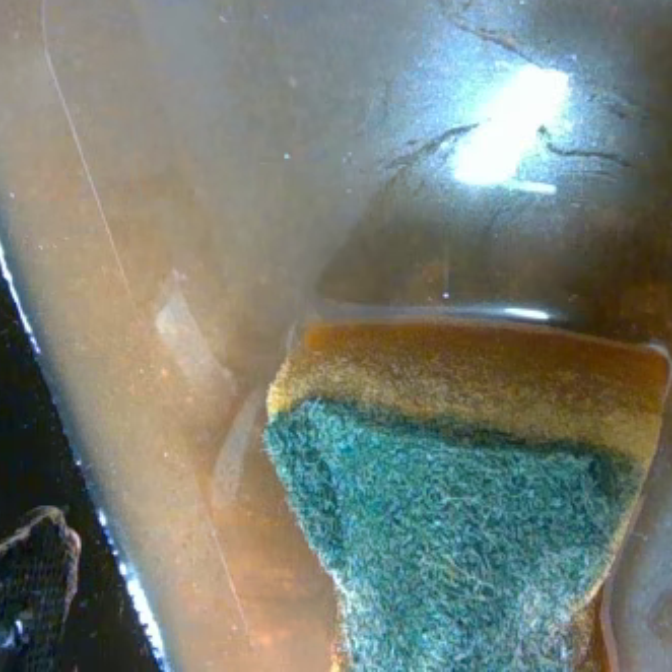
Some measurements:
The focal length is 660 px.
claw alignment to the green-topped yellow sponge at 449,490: right 0.9 centimeters, up 1.4 centimeters
